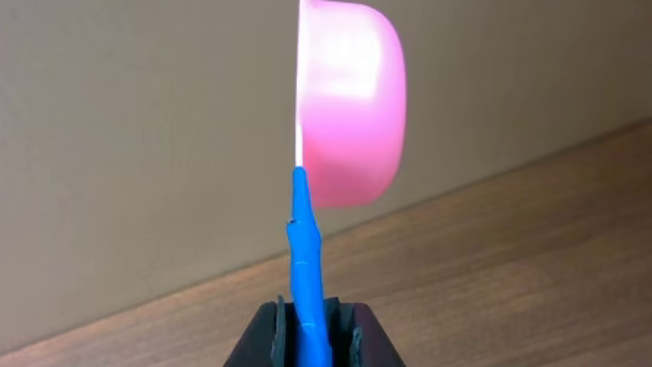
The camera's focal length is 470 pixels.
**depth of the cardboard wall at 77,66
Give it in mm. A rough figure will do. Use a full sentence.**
By my estimate, the cardboard wall at 77,66 is 431 mm from the camera.

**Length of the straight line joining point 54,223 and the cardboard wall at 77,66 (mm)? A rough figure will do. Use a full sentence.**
Going straight from point 54,223 to the cardboard wall at 77,66 covers 200 mm.

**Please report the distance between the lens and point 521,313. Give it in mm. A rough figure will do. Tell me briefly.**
Point 521,313 sits 504 mm from the camera.

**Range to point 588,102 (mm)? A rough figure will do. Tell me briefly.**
Point 588,102 has a depth from the camera of 612 mm.

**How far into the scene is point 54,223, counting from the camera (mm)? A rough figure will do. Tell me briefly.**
Point 54,223 is at a depth of 532 mm.

